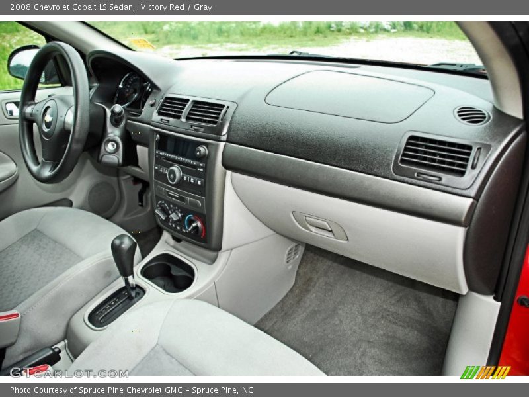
**How far would I have to move to get from the gray cloth seat near (190, 345) to the gear shift lever near (125, 260) in a straight line?**
A straight line from the gray cloth seat near (190, 345) to the gear shift lever near (125, 260) would be 0.34 m long.

**The gear shift lever near (125, 260) — depth?**
The camera is separated from the gear shift lever near (125, 260) by 1.57 m.

**Give the depth of the gray dashboard top near (339, 124) relative to the camera.**
From the lens, the gray dashboard top near (339, 124) is about 1.42 m away.

**what is distance of the gray cloth seat near (190, 345) to the camera**
The gray cloth seat near (190, 345) is at a depth of 1.32 m.

**Which of the two, the windshield near (306, 40) or the point at (419, 245), is further from the camera?**
Out of the windshield near (306, 40) and the point at (419, 245), the one further from the camera is the windshield near (306, 40).

**Depth to the point at (215, 134), please.**
The camera sees the point at (215, 134) at a depth of 1.58 m.

